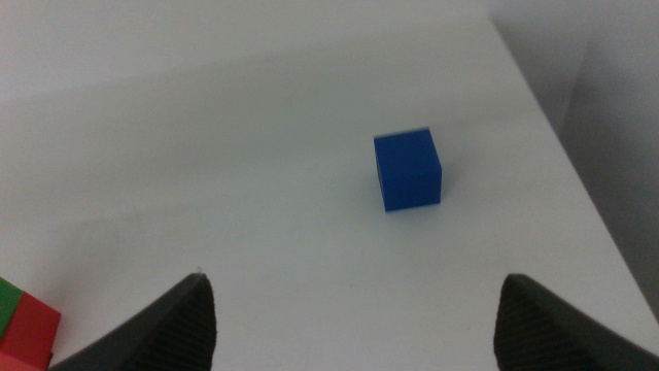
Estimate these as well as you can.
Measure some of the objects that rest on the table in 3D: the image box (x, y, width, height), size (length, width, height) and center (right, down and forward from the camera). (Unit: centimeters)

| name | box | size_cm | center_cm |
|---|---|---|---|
| blue cube | [374, 128, 68, 84] | [4.9, 4.7, 5.8] | [6.7, -0.8, 40.6] |

